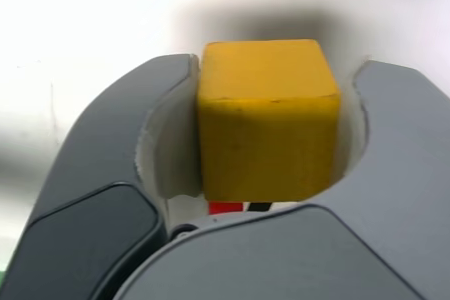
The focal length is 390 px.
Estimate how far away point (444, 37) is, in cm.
22.0
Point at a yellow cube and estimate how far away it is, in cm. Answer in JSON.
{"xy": [262, 134], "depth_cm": 10.7}
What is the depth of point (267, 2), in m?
0.220
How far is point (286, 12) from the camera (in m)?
0.222
